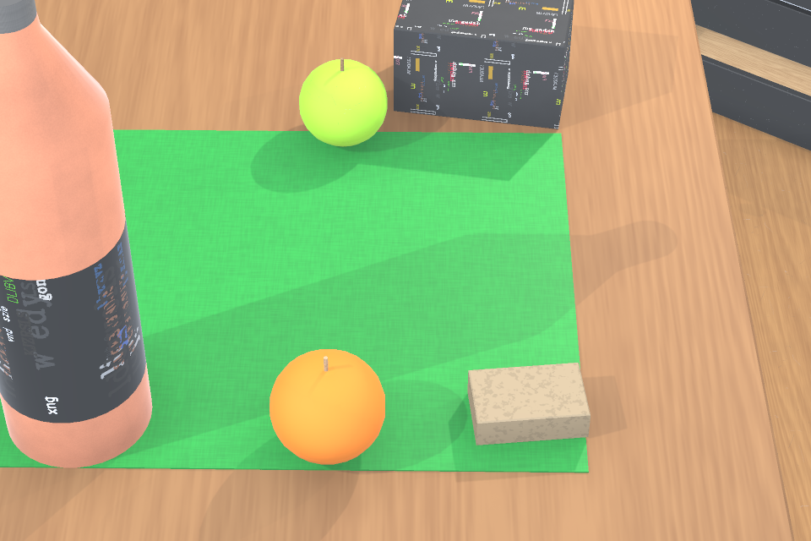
Operator: Roughly how far is the box at pixel (483,59) from pixel (541,52) in the actual scene?
Robot: 4 centimetres.
Operator: Depth reading at the box at pixel (483,59)?
Robot: 126 centimetres.
Operator: Which of pixel (62,263) and pixel (214,248) is at the greater distance from the camera?
Robot: Pixel (214,248).
Operator: How far from the camera would you say pixel (755,259) is?
Robot: 240 centimetres.
Operator: Is pixel (22,329) further away from the camera than pixel (644,13)?
Robot: No.
